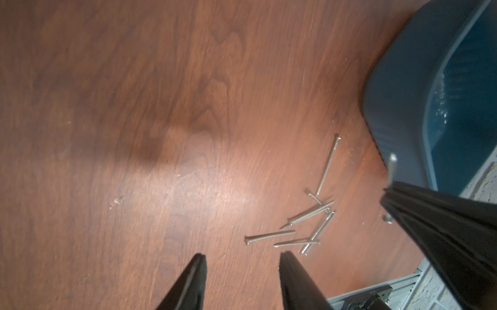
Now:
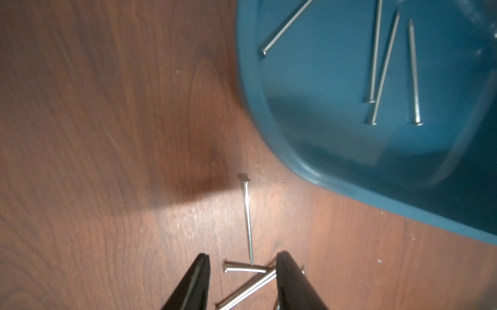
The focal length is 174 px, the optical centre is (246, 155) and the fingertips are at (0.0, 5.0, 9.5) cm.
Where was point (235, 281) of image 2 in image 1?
[305, 206]
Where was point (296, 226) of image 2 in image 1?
[344, 181]
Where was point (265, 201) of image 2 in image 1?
[339, 157]
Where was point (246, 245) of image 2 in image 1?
[320, 182]
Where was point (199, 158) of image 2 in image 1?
[329, 114]
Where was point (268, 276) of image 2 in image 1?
[321, 208]
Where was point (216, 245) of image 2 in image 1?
[308, 175]
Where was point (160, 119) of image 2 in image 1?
[327, 80]
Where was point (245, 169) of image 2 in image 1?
[342, 133]
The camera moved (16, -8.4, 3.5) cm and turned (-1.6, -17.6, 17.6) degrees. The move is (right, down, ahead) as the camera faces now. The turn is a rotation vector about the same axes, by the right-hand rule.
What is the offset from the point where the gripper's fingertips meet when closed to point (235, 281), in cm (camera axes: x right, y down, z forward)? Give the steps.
In image 1: (305, 206)
Lens distortion: small
Without the rotation = (305, 206) rotated by (1.6, 17.6, -17.6) degrees = (388, 177)
Parallax in x = 388 - 235 = 153 px
Pixels from centre = 388 - 246 = 142 px
Depth = (focal length * move right - pixels from centre * move ahead) / parallax = (174 * 16 - 142 * 3.5) / 153 = (2784 - 497) / 153 = 2287 / 153 = 14.9 cm
Right of the camera ~ -0.9 cm
Down from the camera ~ 10.1 cm
From the fingertips = (right, down, depth) - fingertips = (-0.9, 10.1, 14.9) - (0.0, 5.0, 9.5) = (-0.9, 5.1, 5.4) cm
Between the fingers? no
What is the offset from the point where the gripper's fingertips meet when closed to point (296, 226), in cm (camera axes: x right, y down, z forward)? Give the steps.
In image 1: (344, 181)
Lens distortion: small
Without the rotation = (344, 181) rotated by (1.6, 17.6, -17.6) degrees = (435, 134)
Parallax in x = 435 - 296 = 139 px
Pixels from centre = 435 - 246 = 189 px
Depth = (focal length * move right - pixels from centre * move ahead) / parallax = (174 * 16 - 189 * 3.5) / 139 = (2784 - 661.5) / 139 = 2122.5 / 139 = 15.3 cm
Right of the camera ~ 4.5 cm
Down from the camera ~ 5.8 cm
From the fingertips = (right, down, depth) - fingertips = (4.5, 5.8, 15.3) - (0.0, 5.0, 9.5) = (4.5, 0.8, 5.8) cm
Between the fingers? no
